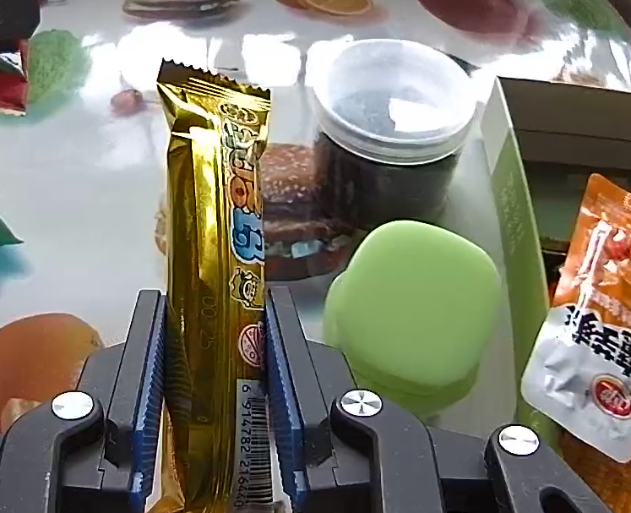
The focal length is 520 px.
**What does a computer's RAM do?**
Holds data in use temporarily

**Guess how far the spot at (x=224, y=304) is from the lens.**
104 millimeters

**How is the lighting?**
Bright, with glare on the table

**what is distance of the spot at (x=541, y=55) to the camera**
320 millimeters

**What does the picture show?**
A gripper's jaws are on either side of a gold-wrapped packet on a table with a few containers and packages.

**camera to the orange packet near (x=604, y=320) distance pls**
169 millimeters

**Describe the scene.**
A dark gripper with blue-lined jaws is around a long, shiny gold wrapper on a surface printed with food pictures. Nearby are a green rounded case and a tub of something dark with a translucent lid. On the right, an orange and silver packet lies by an open green box.

